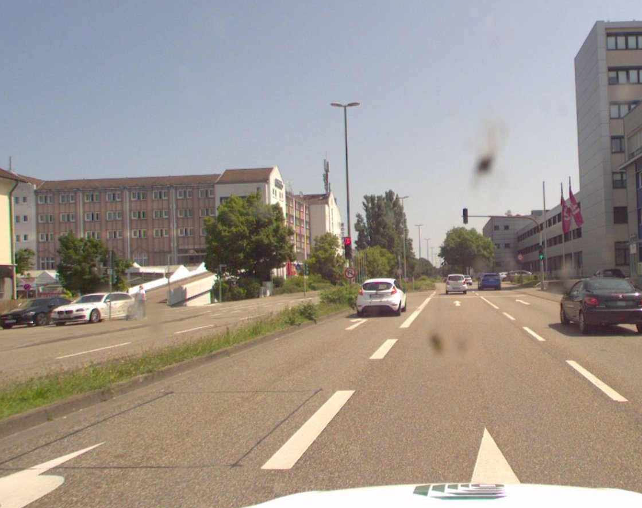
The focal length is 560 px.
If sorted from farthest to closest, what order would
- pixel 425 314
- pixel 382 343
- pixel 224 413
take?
pixel 425 314 → pixel 382 343 → pixel 224 413

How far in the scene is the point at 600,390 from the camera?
6297 mm

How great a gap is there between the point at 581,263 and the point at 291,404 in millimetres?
62381

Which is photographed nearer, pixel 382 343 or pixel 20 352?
pixel 382 343

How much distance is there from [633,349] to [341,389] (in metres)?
5.87

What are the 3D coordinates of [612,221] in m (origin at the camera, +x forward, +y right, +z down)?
(47.11, 27.00, -3.03)

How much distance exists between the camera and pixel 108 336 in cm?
2128

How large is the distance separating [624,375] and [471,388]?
7.80ft

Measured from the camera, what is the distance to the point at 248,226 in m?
58.0

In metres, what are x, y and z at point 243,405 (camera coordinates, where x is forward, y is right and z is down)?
(7.07, -0.85, 1.80)

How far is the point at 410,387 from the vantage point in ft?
24.4

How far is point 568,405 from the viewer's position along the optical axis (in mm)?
5840

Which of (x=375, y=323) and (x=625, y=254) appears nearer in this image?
(x=375, y=323)

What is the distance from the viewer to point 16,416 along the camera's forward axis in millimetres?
6630

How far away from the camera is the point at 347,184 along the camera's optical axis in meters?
28.9

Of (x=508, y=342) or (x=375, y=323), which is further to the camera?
(x=375, y=323)

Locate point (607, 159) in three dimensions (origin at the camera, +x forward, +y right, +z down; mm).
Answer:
(47474, 26625, -8770)

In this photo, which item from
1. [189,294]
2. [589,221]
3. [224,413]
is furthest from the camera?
[189,294]

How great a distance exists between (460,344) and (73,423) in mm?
7329

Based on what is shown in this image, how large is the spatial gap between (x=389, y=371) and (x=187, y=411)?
3.16m

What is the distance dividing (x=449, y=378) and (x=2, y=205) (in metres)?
42.4

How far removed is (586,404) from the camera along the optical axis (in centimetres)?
583

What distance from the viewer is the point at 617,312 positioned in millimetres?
11270
